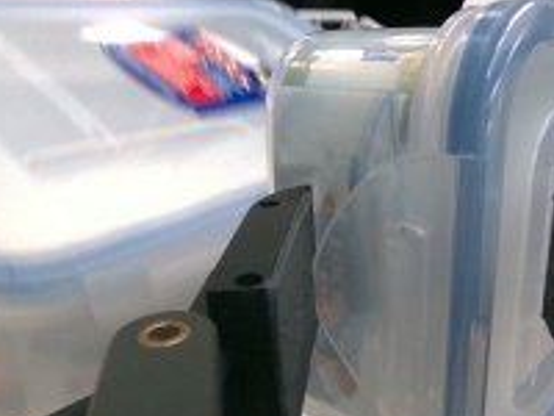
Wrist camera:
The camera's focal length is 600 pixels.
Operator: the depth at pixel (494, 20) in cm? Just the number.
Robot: 9.6
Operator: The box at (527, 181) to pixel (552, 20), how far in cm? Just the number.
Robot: 3.0
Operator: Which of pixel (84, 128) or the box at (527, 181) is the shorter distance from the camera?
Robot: box at (527, 181)
